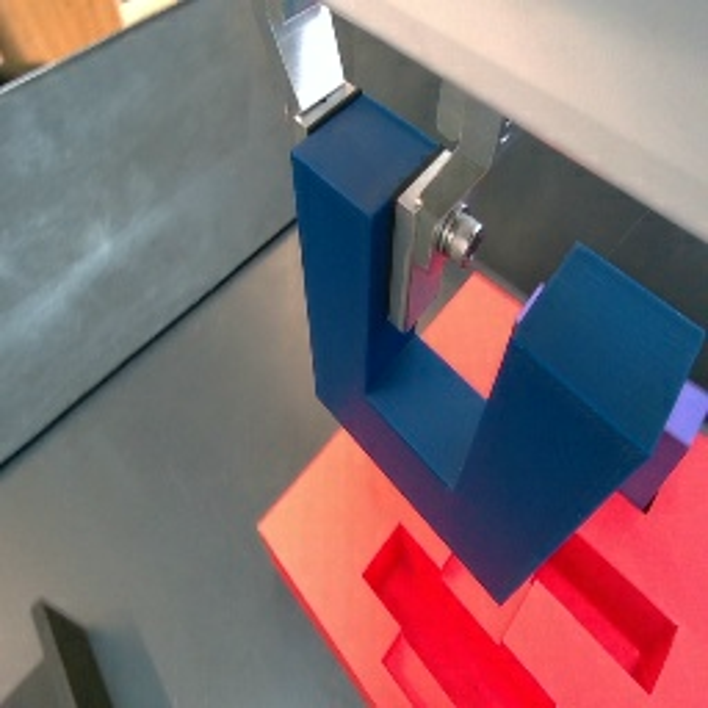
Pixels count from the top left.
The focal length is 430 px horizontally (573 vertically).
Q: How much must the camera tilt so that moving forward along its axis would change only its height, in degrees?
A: 39
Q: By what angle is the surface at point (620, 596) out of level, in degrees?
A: 90
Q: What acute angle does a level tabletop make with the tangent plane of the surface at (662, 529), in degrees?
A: 1
